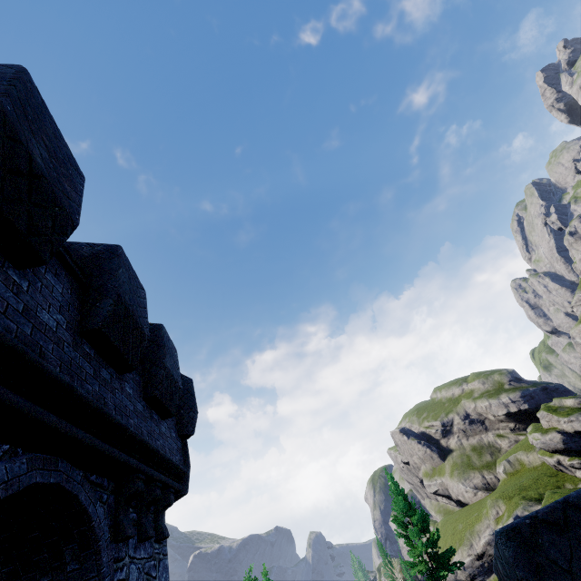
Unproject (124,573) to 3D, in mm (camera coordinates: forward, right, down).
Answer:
(4520, -2578, 4399)

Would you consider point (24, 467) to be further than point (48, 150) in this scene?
No

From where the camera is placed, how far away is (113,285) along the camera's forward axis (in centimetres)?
451

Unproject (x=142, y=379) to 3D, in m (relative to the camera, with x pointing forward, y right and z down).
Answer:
(6.11, -3.10, 1.88)

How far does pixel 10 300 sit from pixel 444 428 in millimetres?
88556

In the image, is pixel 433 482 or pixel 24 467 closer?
pixel 24 467

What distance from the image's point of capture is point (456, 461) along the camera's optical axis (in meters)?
66.8

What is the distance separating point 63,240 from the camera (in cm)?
329

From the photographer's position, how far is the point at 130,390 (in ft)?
17.4

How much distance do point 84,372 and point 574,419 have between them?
58687mm

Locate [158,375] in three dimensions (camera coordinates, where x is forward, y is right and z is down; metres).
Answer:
(6.19, -2.81, 1.81)

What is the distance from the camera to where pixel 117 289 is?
4469mm

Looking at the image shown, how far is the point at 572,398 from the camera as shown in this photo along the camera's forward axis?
143ft

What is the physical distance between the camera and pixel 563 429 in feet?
139

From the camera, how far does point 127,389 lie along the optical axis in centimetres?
518

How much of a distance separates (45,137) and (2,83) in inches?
22.0

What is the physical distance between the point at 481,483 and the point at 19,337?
265ft

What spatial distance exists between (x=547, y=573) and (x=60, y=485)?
5719 mm

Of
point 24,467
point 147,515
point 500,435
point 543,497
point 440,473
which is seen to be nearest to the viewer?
point 24,467

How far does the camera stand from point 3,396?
2.52 m

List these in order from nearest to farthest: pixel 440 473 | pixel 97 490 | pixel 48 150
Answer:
pixel 48 150 → pixel 97 490 → pixel 440 473

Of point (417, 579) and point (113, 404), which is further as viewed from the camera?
point (417, 579)

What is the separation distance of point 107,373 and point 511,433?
274 ft
